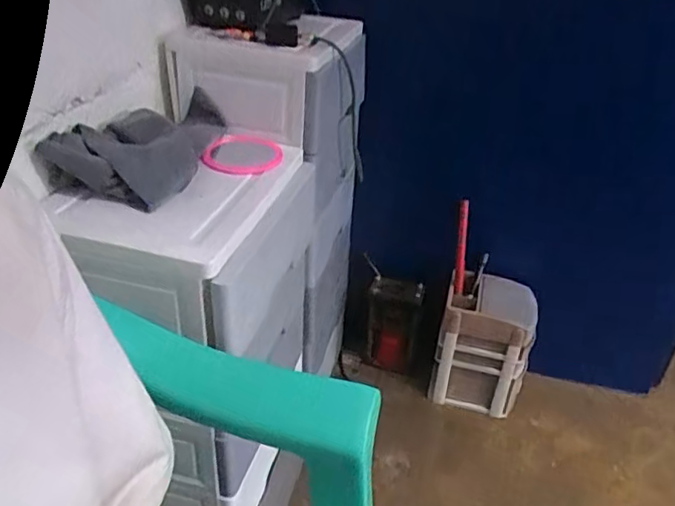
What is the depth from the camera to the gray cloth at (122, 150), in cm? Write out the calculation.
Edge pixels: (50, 184), (225, 129)
Physical size across the view: about 26.1 cm
Size in pixels = sqrt((225 - 50)^2 + (184 - 129)^2) = 183 px
Focal length: about 570 px
Distance = focal length * physical size / size in pixels = 570 * 26.1 / 183 = 81.3 cm
